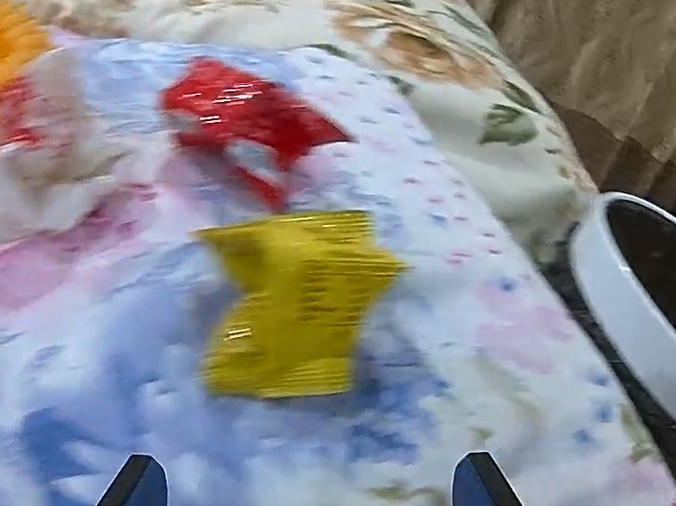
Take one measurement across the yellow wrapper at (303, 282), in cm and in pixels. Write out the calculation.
True size ≈ 5.8 cm
Opposite edges: (301, 214), (307, 395)
Apparent size = √((307 − 301)² + (395 − 214)²) = 181 px
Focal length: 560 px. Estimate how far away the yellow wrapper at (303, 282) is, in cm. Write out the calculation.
Depth = focal length × true size ÷ apparent size = 560 × 5.8 ÷ 181 = 17.9 cm
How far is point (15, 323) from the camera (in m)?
0.171
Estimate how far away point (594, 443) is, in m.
0.205
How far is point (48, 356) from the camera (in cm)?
16.6
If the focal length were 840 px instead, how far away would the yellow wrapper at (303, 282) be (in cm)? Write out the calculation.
Depth = focal length × true size ÷ apparent size = 840 × 5.8 ÷ 181 = 26.9 cm
